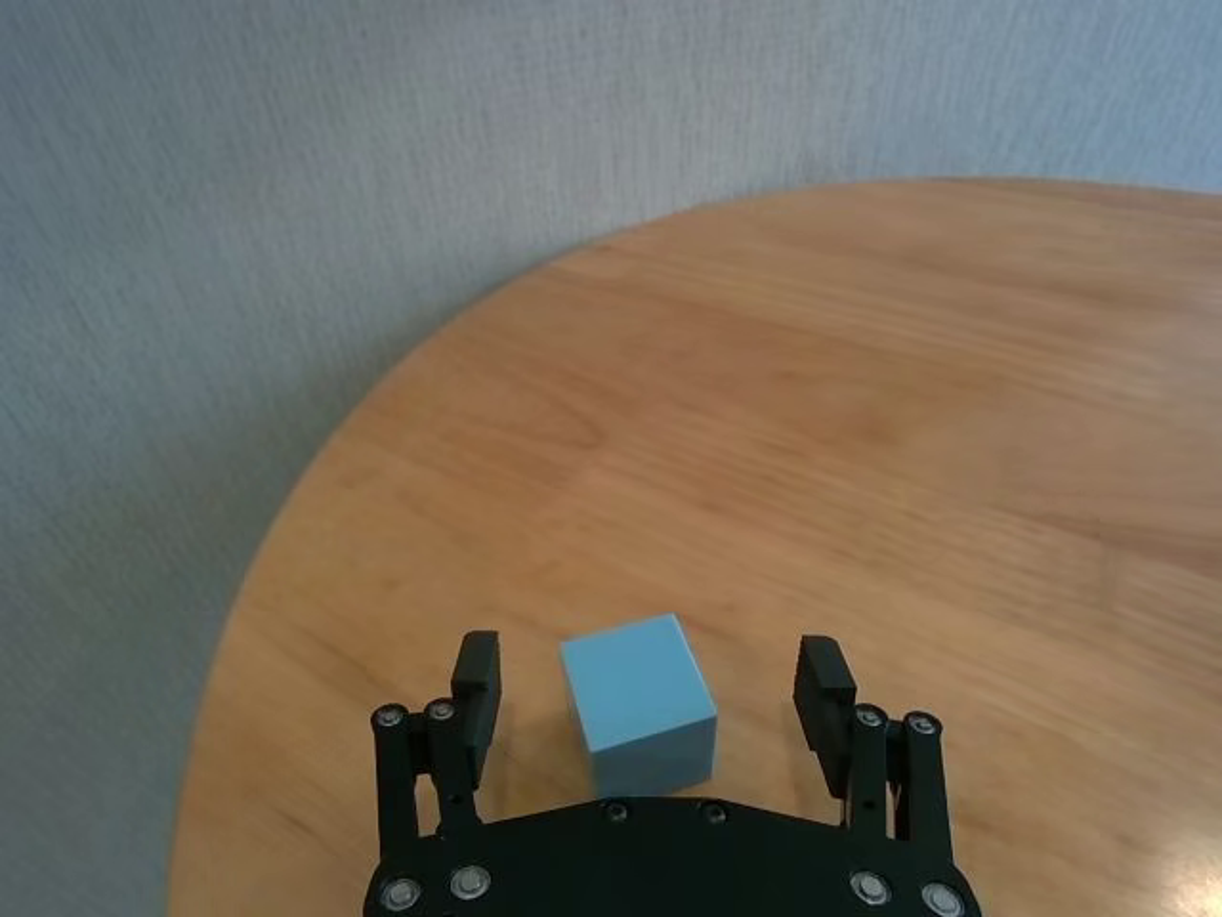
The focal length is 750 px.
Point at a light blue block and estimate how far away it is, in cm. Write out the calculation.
Location: (646, 711)
Opposite edges: (581, 726), (706, 692)
Size in pixels = sqrt((706 - 581)^2 + (726 - 692)^2) = 130 px
Actual size ≈ 2.9 cm
Distance from the camera = focal length * actual size / size in pixels = 750 * 2.9 / 130 = 16.7 cm
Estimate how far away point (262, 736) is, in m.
0.201
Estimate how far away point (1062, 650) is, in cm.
20.6
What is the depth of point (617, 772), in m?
0.169
